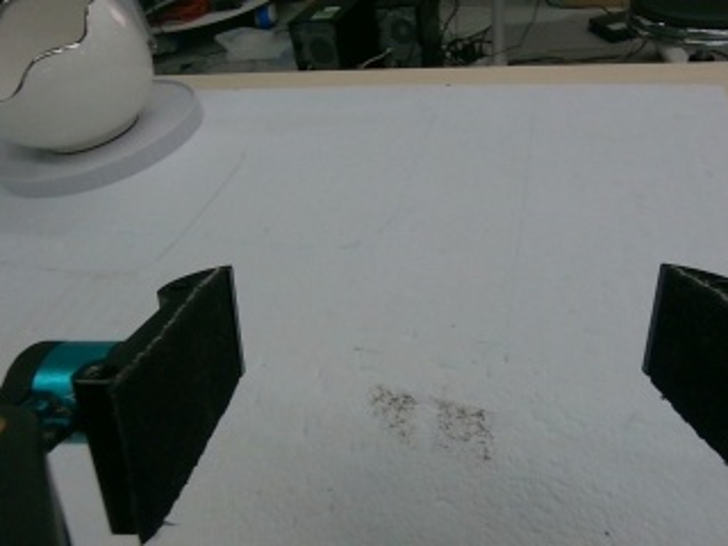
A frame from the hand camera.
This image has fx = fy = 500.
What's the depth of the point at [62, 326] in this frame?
27 cm
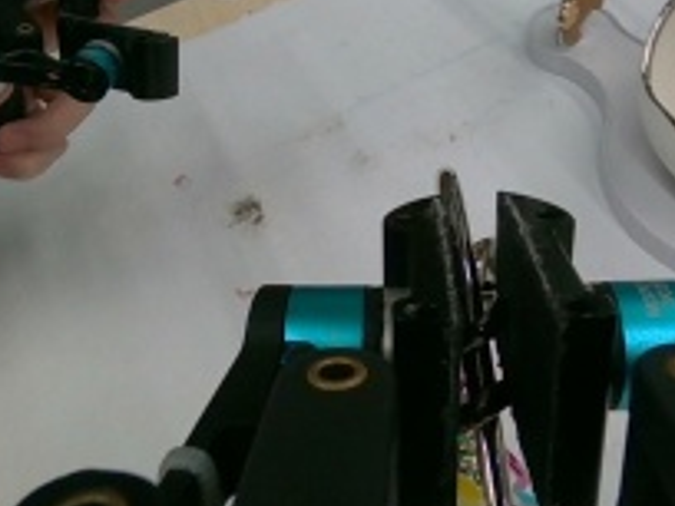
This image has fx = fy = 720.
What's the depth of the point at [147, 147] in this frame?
46 cm
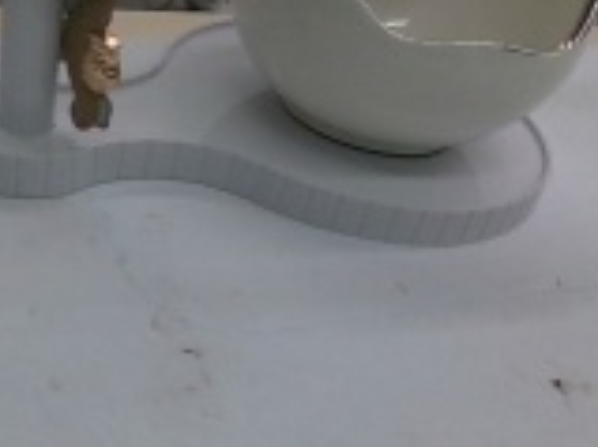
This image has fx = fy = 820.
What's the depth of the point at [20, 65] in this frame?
26 cm
